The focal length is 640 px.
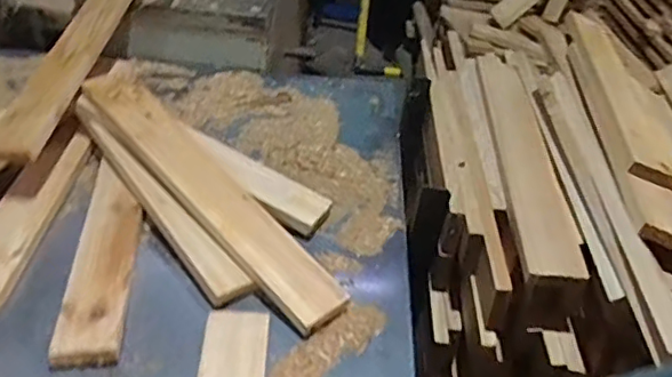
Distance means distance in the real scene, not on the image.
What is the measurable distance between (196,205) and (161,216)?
1.81 inches

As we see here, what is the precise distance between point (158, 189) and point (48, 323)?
0.218m

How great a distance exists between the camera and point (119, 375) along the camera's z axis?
26.76 inches

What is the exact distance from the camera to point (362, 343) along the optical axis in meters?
0.736

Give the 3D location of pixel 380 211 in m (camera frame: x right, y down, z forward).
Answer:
(0.064, 0.034, 0.926)

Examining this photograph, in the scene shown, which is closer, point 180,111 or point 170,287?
point 170,287

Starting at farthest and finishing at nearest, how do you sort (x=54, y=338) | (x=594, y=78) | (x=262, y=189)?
(x=594, y=78) → (x=262, y=189) → (x=54, y=338)

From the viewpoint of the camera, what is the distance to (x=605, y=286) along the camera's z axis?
2.461 ft

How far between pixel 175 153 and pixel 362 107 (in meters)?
0.404

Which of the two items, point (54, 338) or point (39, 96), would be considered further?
point (39, 96)

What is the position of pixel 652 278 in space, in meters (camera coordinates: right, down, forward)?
(0.378, 0.107, 0.767)

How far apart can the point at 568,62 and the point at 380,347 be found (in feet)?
2.278

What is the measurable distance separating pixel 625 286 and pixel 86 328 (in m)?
0.601

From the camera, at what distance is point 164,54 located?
123.7cm

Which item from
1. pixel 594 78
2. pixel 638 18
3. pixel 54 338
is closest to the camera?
pixel 54 338

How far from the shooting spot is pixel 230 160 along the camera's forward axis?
90.8 centimetres

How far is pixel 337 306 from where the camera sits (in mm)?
745

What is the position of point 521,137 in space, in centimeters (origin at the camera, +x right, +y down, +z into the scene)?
(27.9, -7.6, 96.4)

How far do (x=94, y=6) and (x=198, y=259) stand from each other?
0.578 metres

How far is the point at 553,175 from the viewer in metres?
0.914

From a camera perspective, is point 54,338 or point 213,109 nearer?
point 54,338

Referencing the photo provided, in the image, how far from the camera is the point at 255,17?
3.855ft

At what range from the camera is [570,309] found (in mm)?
813
